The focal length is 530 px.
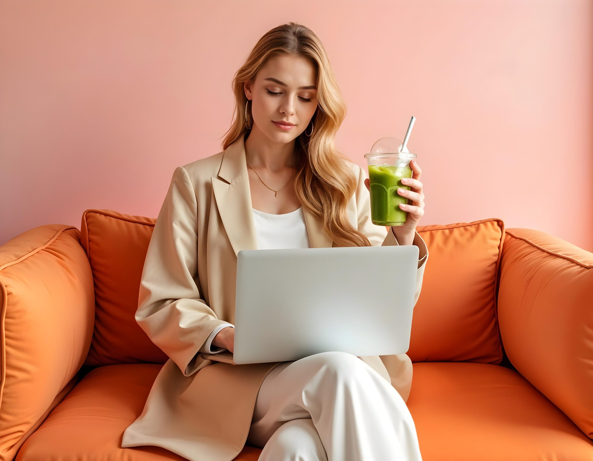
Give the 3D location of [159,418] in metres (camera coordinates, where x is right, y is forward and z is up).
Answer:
(-0.36, 1.37, -0.49)

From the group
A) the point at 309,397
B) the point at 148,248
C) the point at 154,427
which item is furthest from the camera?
the point at 148,248

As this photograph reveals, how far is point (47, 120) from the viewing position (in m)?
2.03

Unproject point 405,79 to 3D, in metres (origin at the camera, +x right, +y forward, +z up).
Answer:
(0.45, 2.16, 0.62)

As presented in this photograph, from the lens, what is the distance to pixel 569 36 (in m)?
2.16

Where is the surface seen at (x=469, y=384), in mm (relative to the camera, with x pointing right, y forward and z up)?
(532, 1625, -473)

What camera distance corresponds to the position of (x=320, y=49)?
5.25ft

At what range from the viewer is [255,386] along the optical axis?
50.3 inches

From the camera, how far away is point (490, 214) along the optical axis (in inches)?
88.2

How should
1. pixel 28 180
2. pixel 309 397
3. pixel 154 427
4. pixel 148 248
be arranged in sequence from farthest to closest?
pixel 28 180 → pixel 148 248 → pixel 154 427 → pixel 309 397

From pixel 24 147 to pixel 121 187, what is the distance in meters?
0.38

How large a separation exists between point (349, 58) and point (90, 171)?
1.12 metres

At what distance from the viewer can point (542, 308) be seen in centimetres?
149

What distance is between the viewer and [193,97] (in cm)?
209

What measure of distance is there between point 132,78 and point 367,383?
1524 millimetres

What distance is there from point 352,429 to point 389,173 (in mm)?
597

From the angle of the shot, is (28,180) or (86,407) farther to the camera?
(28,180)

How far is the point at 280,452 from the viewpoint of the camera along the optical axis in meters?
1.05

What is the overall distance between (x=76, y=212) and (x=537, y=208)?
1.90m

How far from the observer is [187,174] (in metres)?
1.59

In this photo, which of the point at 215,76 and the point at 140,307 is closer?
the point at 140,307

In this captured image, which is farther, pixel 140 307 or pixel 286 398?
pixel 140 307

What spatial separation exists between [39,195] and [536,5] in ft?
6.98
